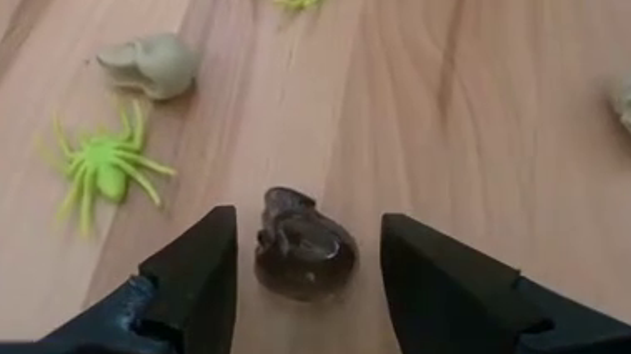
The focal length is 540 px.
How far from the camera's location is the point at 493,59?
0.470ft

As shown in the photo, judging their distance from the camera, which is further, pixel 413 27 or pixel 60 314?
pixel 413 27

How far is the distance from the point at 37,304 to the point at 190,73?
0.211 feet

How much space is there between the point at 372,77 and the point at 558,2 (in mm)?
57

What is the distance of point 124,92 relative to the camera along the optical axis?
13.3 cm

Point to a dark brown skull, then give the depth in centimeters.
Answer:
(305, 245), 11.0 centimeters

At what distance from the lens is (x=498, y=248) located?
127 mm

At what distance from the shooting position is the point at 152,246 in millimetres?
120

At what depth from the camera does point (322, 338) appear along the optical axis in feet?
0.384

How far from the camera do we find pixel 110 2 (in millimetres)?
141

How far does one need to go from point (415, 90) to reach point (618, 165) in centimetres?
5.0

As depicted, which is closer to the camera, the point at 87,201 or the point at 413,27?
the point at 87,201

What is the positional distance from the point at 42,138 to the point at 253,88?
54mm

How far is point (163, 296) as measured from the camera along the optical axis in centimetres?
6.7

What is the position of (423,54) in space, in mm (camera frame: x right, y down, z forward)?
(28, -32, 143)

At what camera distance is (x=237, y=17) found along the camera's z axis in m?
0.142

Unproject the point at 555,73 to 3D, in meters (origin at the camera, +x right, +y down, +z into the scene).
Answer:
(0.060, -0.026, 0.143)
